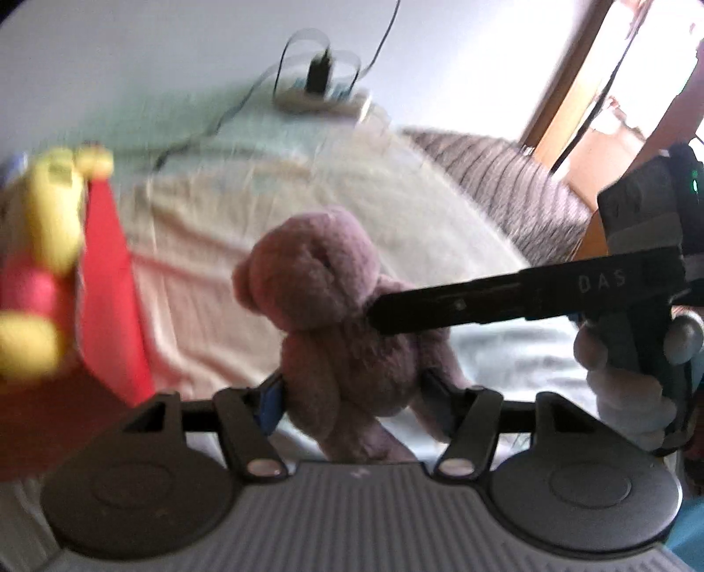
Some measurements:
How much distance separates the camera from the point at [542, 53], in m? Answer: Approx. 0.779 metres.
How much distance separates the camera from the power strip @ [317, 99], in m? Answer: Approx. 0.499 metres.
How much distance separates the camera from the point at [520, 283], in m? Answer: Approx. 0.104 metres.
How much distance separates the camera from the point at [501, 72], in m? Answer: Approx. 0.808 metres.
